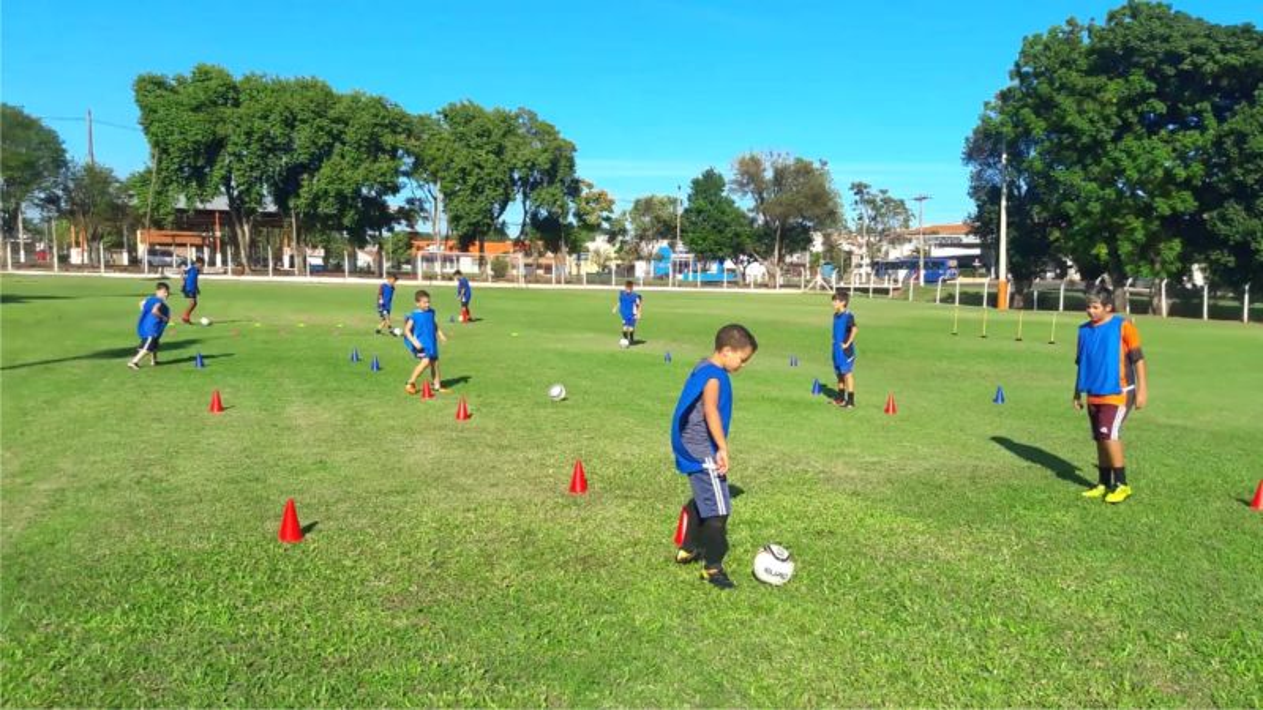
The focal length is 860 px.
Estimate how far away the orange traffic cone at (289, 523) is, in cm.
643.0
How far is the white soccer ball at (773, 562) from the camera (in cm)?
572.7
